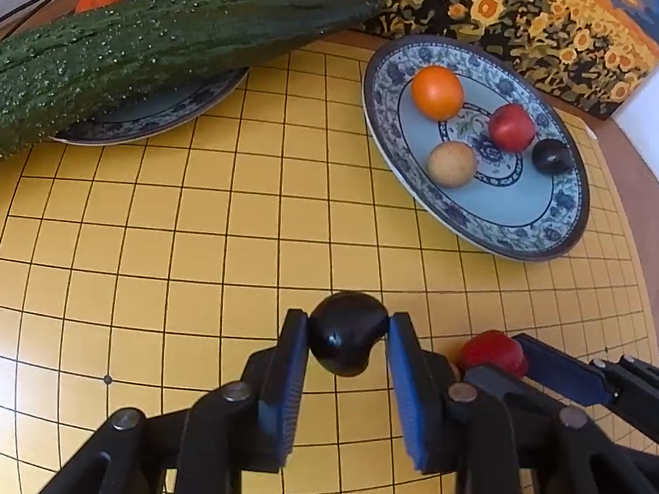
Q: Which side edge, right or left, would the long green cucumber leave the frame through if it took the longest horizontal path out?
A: right
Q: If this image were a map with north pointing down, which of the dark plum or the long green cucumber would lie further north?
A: the dark plum
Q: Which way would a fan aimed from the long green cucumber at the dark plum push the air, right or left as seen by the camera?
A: right
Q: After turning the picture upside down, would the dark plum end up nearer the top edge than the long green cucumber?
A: yes
